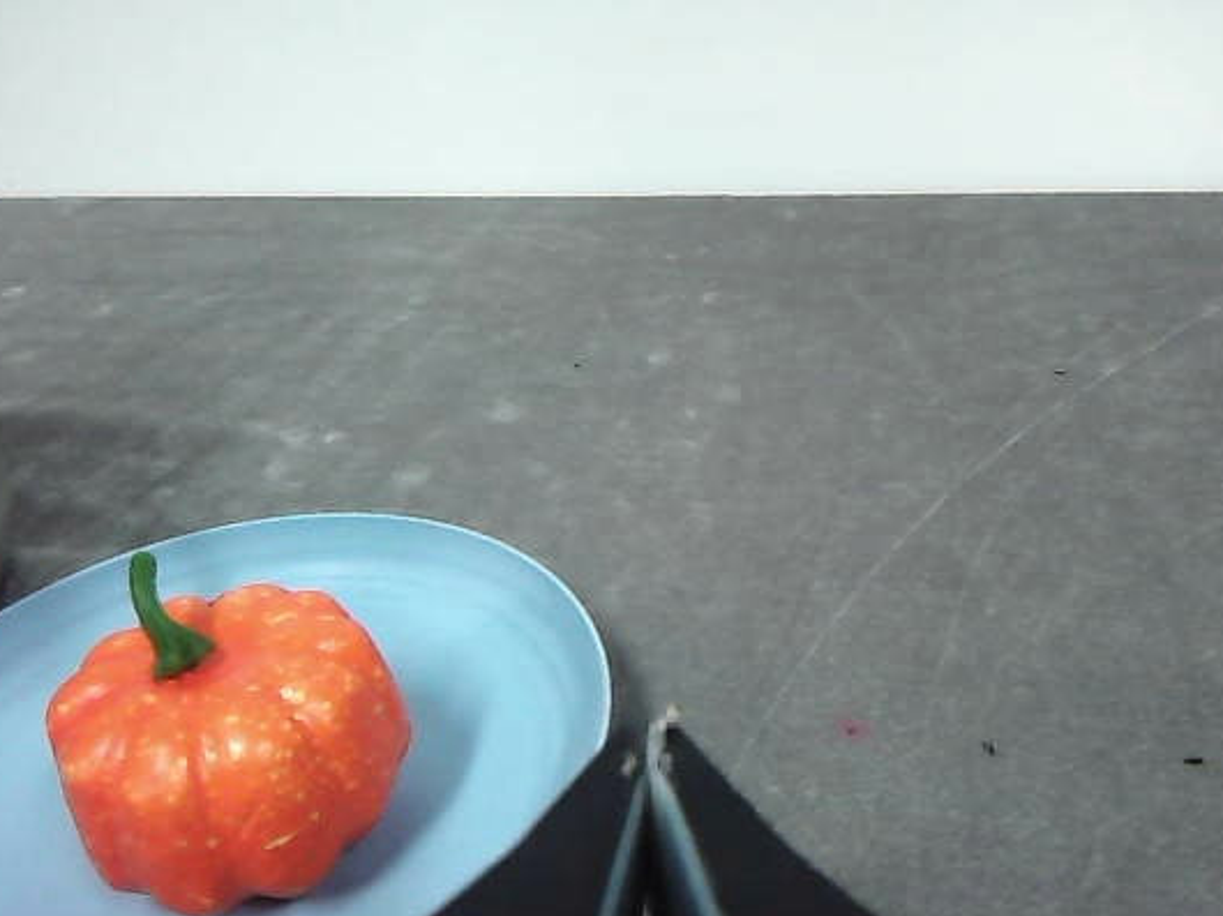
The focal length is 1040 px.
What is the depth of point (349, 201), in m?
0.76
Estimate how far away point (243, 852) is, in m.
0.23
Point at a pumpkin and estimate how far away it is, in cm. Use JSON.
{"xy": [229, 744], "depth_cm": 22.7}
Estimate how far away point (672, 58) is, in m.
0.69
